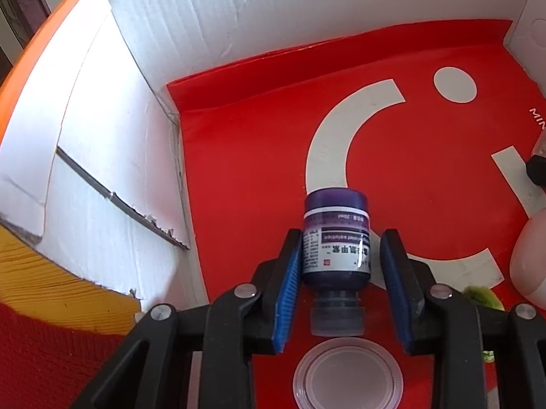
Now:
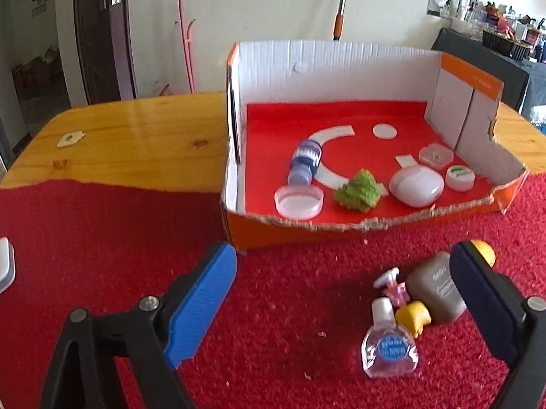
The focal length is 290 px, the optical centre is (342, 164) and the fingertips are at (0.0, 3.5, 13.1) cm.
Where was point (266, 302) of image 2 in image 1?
out of view
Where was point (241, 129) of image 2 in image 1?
[163, 152]
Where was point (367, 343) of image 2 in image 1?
out of view
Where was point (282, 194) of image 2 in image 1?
[306, 362]
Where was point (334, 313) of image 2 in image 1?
out of view
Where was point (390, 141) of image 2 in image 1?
[472, 108]
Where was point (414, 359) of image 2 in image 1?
out of view
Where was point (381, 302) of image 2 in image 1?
out of view
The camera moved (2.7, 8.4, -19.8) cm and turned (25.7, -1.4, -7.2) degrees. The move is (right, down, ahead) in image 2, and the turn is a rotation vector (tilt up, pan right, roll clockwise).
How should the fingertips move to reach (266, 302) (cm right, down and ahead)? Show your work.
Same point in image 1: out of view, so can't triangulate
Estimated depth ≈ 17.9 cm
Right of the camera ≈ -5.3 cm
Down from the camera ≈ 9.6 cm
From the fingertips = (right, down, depth) - fingertips = (-5.3, 9.6, 17.9) - (0.0, 3.5, 13.1) = (-5.3, 6.1, 4.8) cm
Between the fingers? no
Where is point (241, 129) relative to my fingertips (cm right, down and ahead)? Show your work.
Same point in image 1: (163, 152)
Lens distortion: large, but it has little effect on this depth
Corrected for the turn = (163, 152) rotated by (-25.7, 1.4, 7.2) degrees = (156, 263)
Parallax in y = 263 - 129 = 134 px
Pixels from centre = 263 - 164 = 99 px
Depth = (focal length · move down - pixels from centre · move ahead) / parallax = (290 · 8.4 - 99 · (-19.8)) / 134 = (2436 - (-1960.2)) / 134 = 4396.2 / 134 = 32.8 cm
Right of the camera ≈ -12.0 cm
Down from the camera ≈ -4.1 cm
From the fingertips = (right, down, depth) - fingertips = (-12.0, -4.1, 32.8) - (0.0, 3.5, 13.1) = (-12.0, -7.6, 19.7) cm
Between the fingers? no
